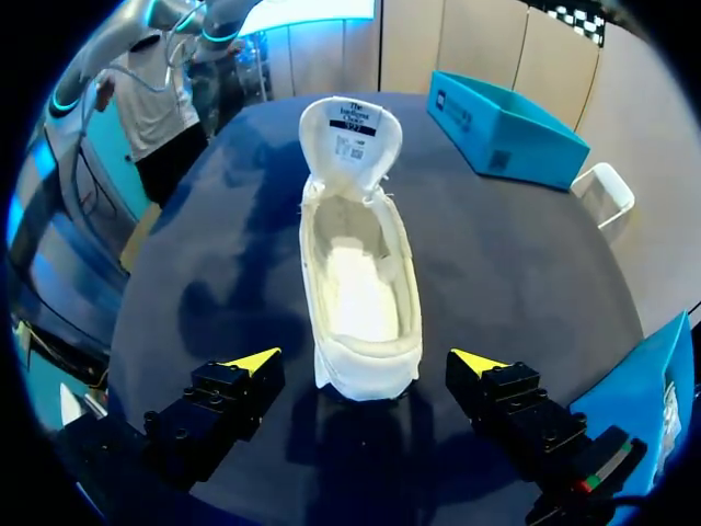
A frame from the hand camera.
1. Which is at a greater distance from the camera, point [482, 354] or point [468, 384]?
Of the two, point [482, 354] and point [468, 384], the farther is point [482, 354].
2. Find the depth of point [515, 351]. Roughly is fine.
The camera sees point [515, 351] at a depth of 20 cm.
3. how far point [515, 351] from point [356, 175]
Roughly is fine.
distance from point [515, 351] to point [356, 175] is roughly 24 cm
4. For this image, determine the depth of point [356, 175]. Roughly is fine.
From where the picture was taken, point [356, 175] is about 19 cm away.
